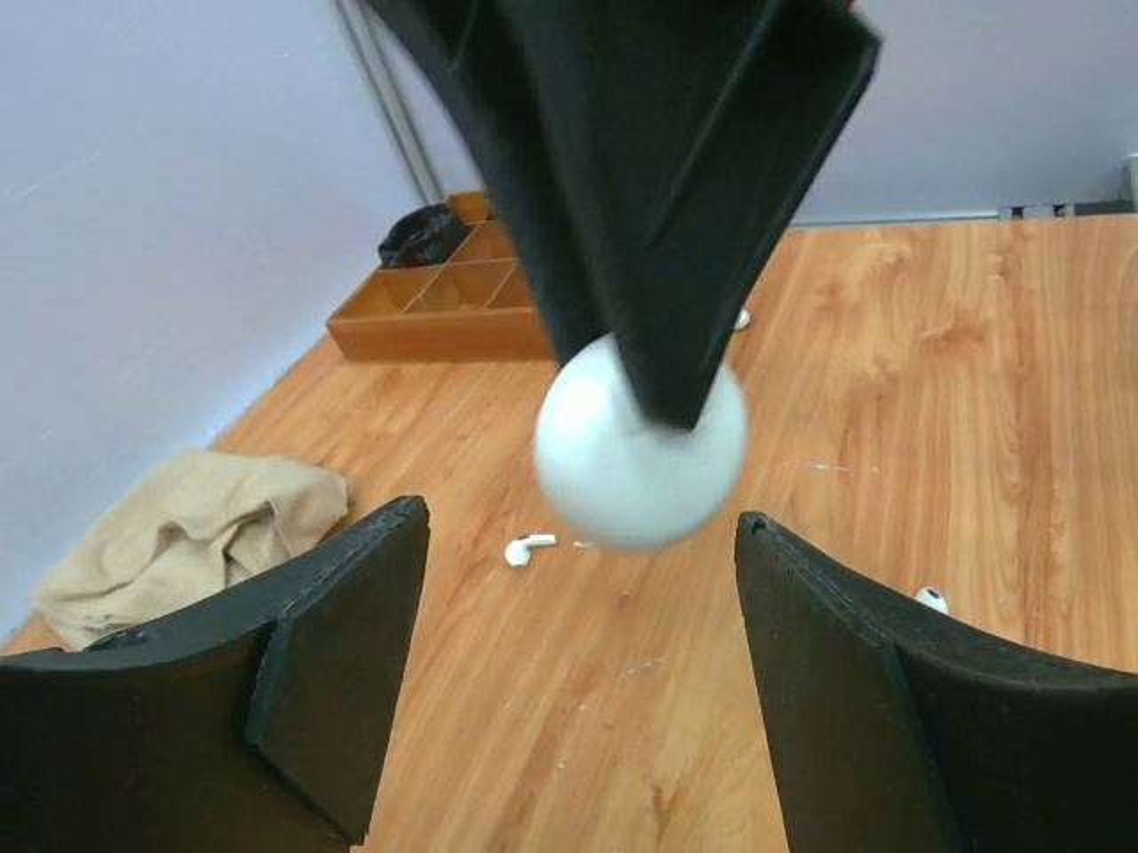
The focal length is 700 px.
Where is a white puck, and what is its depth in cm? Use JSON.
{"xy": [642, 471], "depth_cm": 13.7}
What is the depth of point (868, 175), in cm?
66.7
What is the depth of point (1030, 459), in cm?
38.1
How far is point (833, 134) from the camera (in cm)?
12.7
